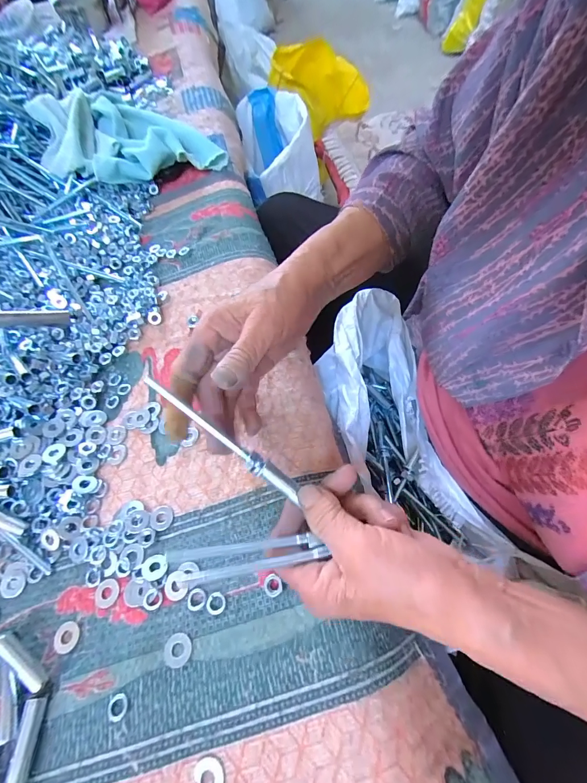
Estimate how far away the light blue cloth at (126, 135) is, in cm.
52.5
